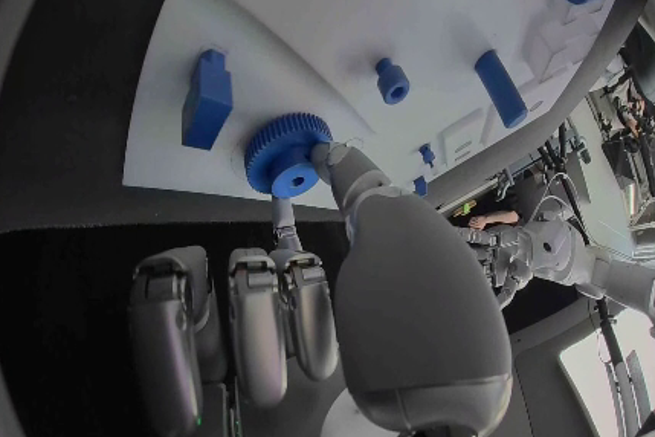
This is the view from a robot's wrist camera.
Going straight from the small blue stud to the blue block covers 7 cm.
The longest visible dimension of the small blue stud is 2 cm.
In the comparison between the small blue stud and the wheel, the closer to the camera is the small blue stud.
